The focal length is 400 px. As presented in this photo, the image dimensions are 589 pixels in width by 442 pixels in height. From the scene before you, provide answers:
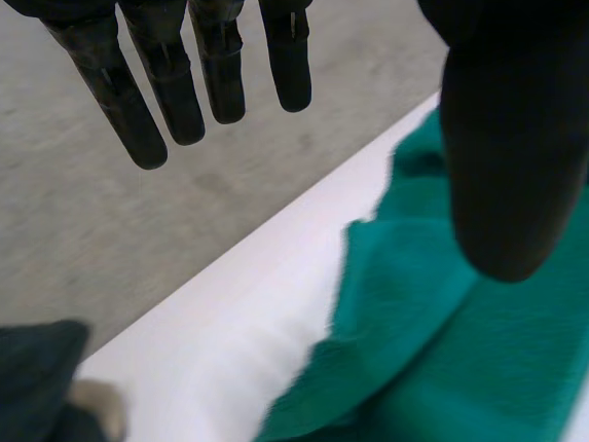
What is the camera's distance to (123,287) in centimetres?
57.9

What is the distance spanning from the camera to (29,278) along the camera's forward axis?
521 millimetres

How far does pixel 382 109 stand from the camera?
778mm

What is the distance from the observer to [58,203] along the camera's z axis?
531 millimetres

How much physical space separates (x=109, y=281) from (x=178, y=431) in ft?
1.043

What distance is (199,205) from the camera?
0.623 metres

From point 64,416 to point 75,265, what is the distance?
296 millimetres

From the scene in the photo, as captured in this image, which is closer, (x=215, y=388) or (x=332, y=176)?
(x=215, y=388)

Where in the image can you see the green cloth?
(445, 367)

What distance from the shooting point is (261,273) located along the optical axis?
0.493 meters

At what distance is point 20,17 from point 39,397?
0.469m

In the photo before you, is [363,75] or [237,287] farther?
[363,75]

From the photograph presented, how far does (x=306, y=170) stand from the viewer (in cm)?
70.8

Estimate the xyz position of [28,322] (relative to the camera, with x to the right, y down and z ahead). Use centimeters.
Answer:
(-35.2, 13.4, 52.4)

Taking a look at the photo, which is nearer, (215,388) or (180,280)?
(215,388)

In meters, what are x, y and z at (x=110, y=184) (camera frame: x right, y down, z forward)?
(-0.257, -0.051, 0.560)

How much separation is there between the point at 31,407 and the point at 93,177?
358mm

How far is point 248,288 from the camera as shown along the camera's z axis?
477mm
